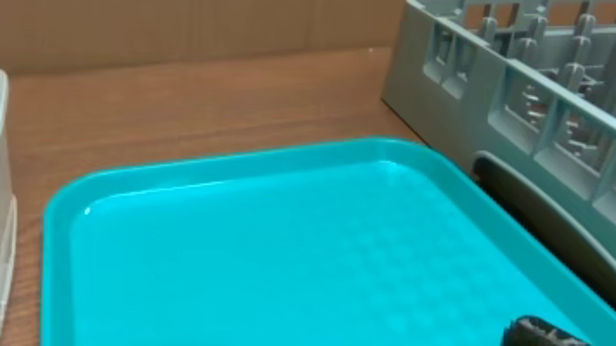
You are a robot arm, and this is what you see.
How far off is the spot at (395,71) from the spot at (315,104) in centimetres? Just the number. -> 8.2
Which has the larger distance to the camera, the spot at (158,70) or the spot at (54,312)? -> spot at (158,70)
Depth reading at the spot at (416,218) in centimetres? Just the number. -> 41.3
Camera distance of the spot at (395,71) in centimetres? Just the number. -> 55.1
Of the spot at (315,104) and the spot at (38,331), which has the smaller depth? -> spot at (38,331)
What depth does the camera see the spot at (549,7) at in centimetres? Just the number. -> 59.1
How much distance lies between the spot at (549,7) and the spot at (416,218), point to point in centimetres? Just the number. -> 31.5
